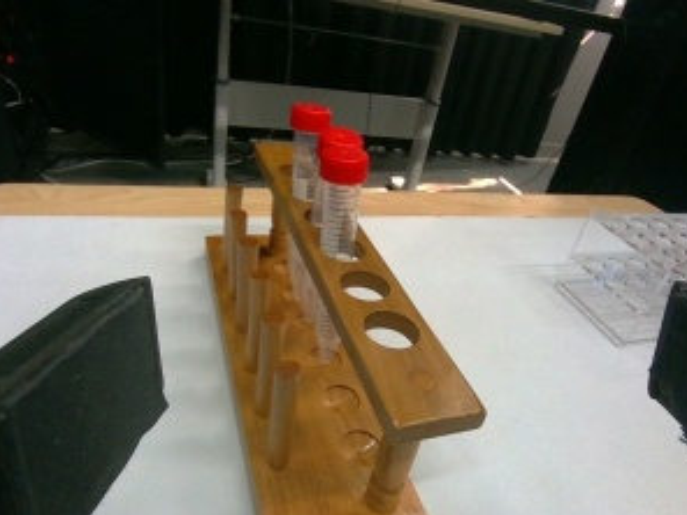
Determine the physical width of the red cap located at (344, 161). Best guess: 20 millimeters.
